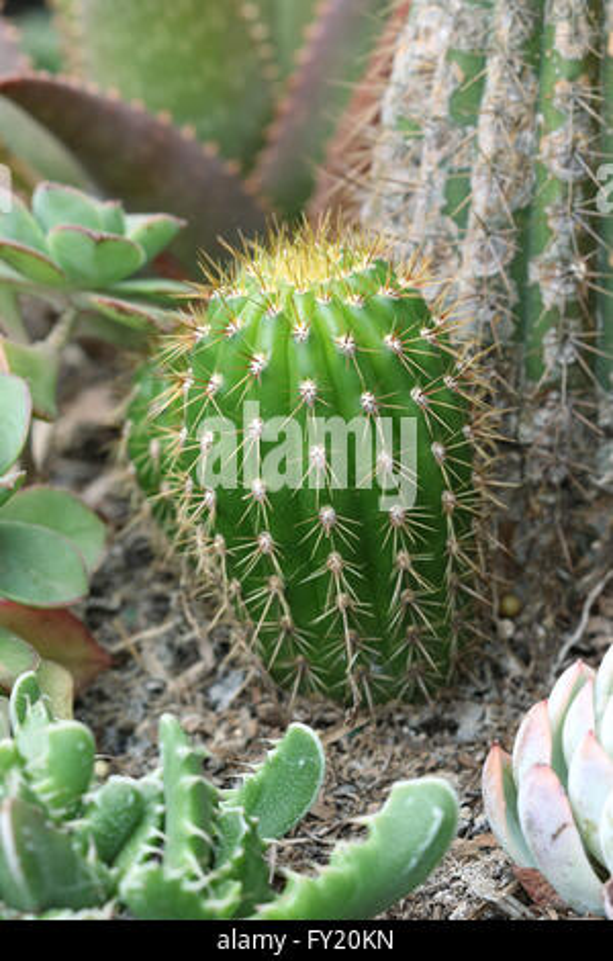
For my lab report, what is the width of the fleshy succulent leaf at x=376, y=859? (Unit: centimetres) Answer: about 1.9 cm
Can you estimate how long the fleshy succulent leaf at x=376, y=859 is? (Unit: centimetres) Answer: about 5.0 cm
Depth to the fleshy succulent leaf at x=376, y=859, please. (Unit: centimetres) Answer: about 42.5 cm
